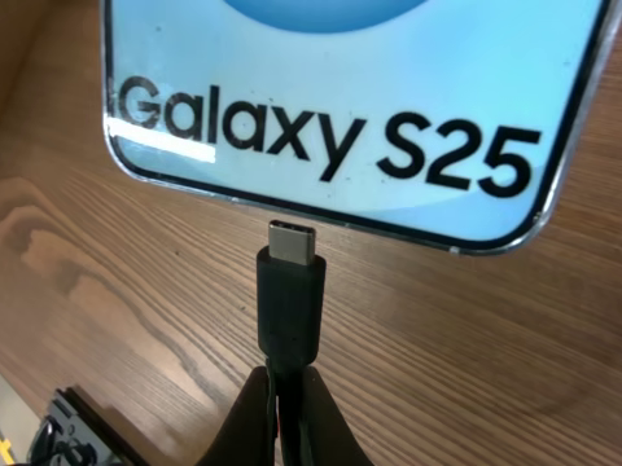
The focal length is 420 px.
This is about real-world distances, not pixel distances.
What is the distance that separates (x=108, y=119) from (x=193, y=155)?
0.058 feet

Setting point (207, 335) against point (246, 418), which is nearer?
point (246, 418)

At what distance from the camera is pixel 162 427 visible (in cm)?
40.7

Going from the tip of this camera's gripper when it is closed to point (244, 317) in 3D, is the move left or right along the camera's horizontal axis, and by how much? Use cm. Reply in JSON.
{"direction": "left", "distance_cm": 5.7}

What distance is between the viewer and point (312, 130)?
62mm

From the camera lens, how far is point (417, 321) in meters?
0.330

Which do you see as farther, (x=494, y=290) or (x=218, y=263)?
(x=218, y=263)

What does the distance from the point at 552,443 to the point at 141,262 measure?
0.404m

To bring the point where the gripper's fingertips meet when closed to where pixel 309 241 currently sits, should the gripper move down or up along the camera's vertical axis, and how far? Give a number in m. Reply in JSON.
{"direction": "up", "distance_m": 0.033}

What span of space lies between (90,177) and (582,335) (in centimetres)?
54.0

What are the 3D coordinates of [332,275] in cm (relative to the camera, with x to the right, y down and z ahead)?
(1.8, 3.6, 36.6)

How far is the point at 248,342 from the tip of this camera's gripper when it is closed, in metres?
0.305

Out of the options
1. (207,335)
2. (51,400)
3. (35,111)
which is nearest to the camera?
(207,335)

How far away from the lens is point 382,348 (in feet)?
1.104

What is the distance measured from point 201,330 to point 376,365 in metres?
0.176

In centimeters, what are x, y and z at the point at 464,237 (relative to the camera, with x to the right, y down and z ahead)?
(2.1, 0.1, 5.9)

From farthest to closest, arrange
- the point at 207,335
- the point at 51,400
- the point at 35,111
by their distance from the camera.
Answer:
the point at 35,111
the point at 51,400
the point at 207,335

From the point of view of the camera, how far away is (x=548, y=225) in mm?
308

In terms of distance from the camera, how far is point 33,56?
2.096 feet

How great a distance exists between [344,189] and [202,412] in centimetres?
38.9

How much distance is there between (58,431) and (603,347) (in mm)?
502

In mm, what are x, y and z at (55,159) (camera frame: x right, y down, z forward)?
(-358, -102, 564)

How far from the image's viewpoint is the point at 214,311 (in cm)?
40.8

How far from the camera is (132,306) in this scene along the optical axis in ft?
1.488

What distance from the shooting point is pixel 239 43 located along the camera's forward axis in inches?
2.44

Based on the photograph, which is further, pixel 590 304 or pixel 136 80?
pixel 590 304

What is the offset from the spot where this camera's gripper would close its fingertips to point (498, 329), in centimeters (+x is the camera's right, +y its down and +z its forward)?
(13.9, 3.4, 21.3)
